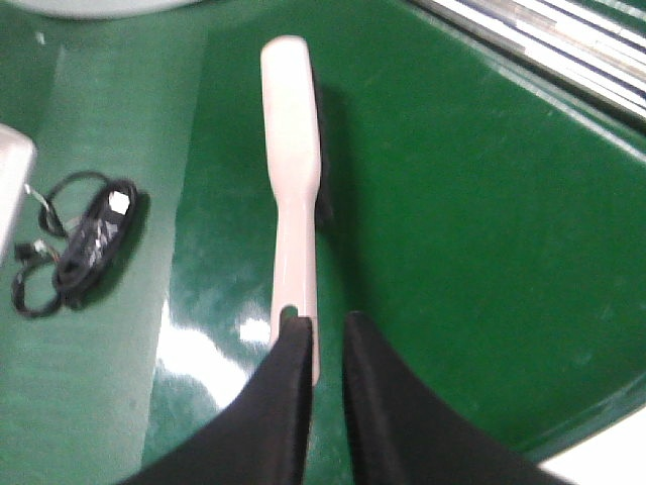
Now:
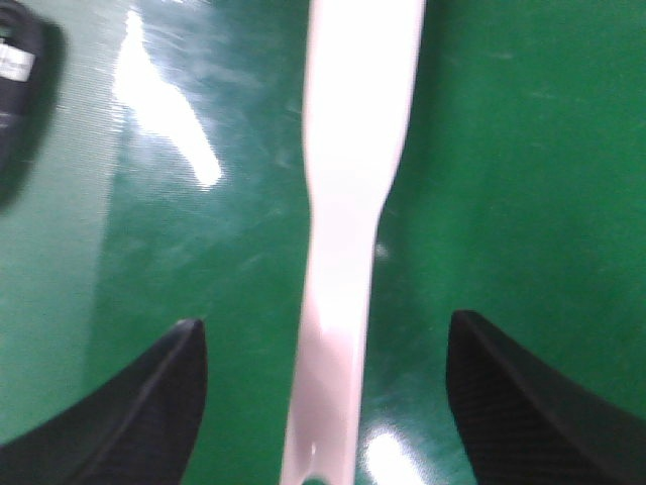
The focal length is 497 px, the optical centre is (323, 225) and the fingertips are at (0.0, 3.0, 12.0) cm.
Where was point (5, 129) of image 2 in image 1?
[113, 234]
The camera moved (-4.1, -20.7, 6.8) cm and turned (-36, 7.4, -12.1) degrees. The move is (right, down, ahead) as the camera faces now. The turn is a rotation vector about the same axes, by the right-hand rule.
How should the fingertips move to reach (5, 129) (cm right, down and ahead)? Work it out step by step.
In image 1: (113, 234)
Lens distortion: small
Without the rotation = (113, 234) rotated by (36, -7.4, 12.1) degrees = (5, -212)
Shift in y = -212 - 129 = -341 px
Pixels from centre = -212 - 225 = -437 px
Depth = (focal length · move down - pixels from centre · move ahead) / shift = (497 · (-20.7) - (-437) · 6.8) / (-341) = (-10287.9 - (-2971.6)) / (-341) = -7316.3 / (-341) = 21.5 cm
Right of the camera ≈ -13.6 cm
Down from the camera ≈ -4.1 cm
From the fingertips = (right, down, depth) - fingertips = (-13.6, -4.1, 21.5) - (0.0, 3.0, 12.0) = (-13.6, -7.1, 9.5) cm
Between the fingers? no
